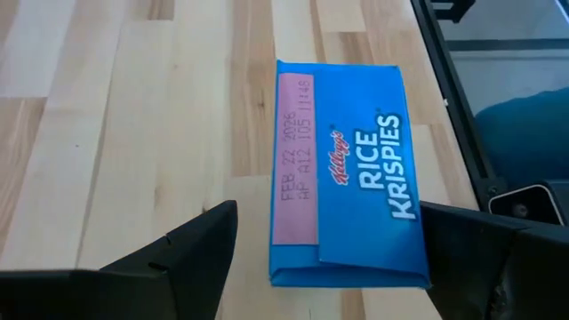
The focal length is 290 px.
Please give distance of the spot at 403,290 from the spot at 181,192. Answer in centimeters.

16.6 cm

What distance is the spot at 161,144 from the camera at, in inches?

8.5 in

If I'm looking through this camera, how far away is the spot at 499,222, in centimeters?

7.0 cm

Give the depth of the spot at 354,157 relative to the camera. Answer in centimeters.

8.9 cm

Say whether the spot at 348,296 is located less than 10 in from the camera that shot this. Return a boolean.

true

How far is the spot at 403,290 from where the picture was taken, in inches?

7.5 in

